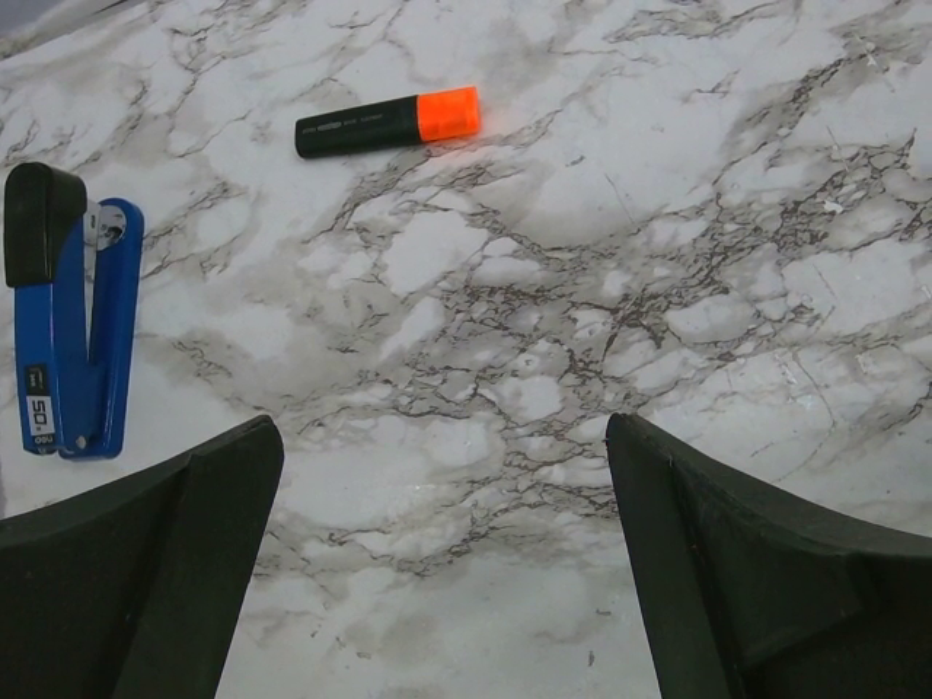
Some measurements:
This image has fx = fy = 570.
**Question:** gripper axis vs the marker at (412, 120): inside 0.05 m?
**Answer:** yes

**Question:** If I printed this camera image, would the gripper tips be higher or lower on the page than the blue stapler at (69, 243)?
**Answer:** In the camera image, the gripper tips appear lower than the blue stapler at (69, 243).

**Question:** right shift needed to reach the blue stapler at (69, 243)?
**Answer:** no

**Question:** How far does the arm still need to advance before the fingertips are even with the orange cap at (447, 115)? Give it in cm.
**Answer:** 21.4 cm.

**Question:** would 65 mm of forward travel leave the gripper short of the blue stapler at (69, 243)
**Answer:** yes

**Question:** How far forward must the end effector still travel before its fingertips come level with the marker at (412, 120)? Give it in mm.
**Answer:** 214 mm from the fingertips.

